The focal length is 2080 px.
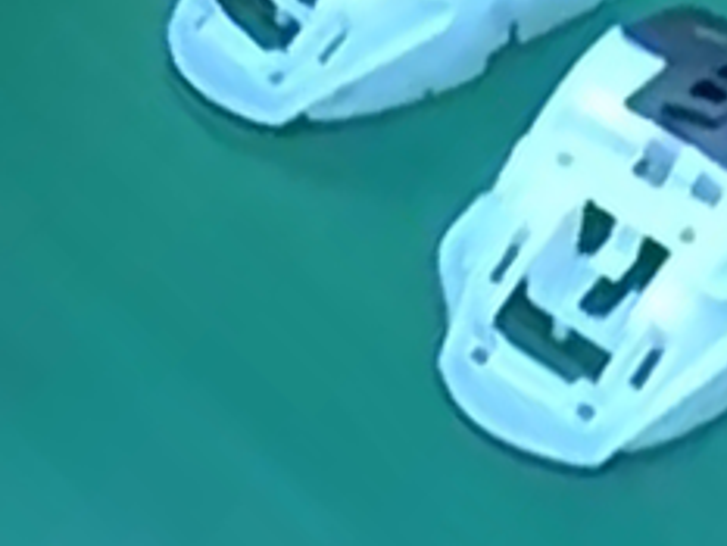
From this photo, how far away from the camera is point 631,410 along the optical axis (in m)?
0.384

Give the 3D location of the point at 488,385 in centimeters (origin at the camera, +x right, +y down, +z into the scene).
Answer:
(2.4, 2.1, 39.5)

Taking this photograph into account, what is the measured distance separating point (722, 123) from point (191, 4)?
119mm

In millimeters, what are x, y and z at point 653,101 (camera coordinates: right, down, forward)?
(56, -33, 401)

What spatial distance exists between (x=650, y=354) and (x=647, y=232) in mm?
23

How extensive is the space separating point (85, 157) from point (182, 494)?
228 mm

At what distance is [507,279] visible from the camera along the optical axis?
39.4cm

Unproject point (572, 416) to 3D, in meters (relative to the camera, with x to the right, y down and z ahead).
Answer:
(0.039, 0.027, 0.387)

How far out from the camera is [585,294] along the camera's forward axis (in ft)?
1.312

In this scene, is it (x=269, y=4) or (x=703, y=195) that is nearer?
(x=703, y=195)

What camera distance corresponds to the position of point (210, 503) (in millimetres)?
1129

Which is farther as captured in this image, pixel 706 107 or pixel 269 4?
pixel 269 4

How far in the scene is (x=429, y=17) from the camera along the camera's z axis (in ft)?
1.421

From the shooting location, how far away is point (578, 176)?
1.296 ft

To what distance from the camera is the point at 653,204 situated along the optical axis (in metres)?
0.392

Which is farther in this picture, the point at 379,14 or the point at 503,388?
the point at 379,14

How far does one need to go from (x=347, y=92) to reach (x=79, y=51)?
0.510 metres

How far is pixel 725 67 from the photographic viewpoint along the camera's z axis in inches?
15.93

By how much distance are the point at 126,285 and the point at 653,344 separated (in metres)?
0.670

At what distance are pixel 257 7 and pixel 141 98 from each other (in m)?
0.497

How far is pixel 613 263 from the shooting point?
1.275 feet
